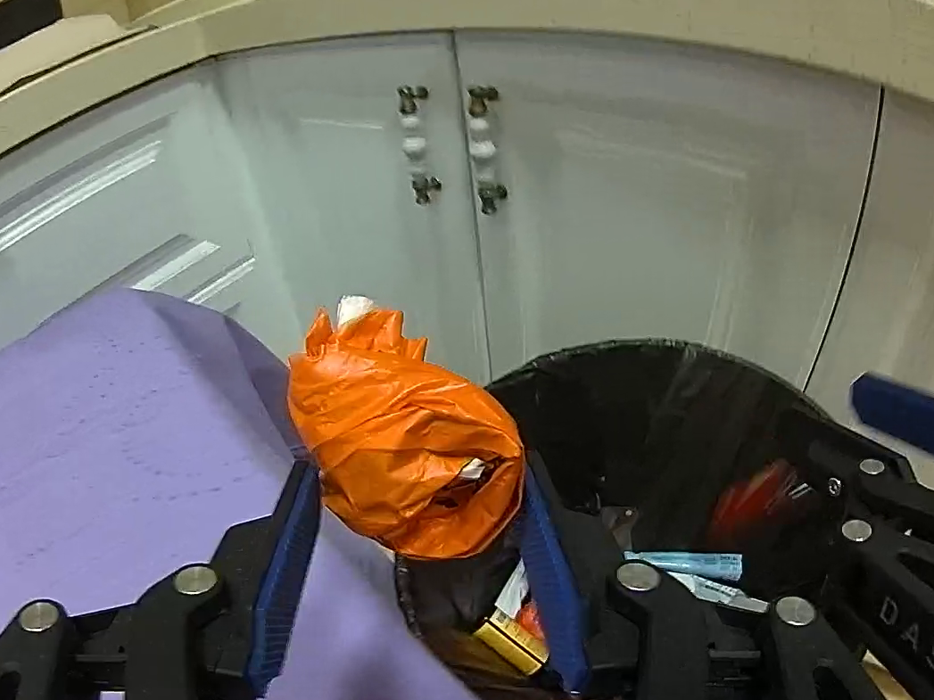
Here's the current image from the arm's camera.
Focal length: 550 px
Judging by depth from the camera, is the orange plastic bag at <389, 425> farther or closer than the purple cloth at <92, 462>? closer
I need the orange plastic bag at <389, 425> at the purple cloth at <92, 462>. Do I move it left or right in the picture? left
Would the orange plastic bag at <389, 425> be too wide for fingers opened to 8 centimeters? no
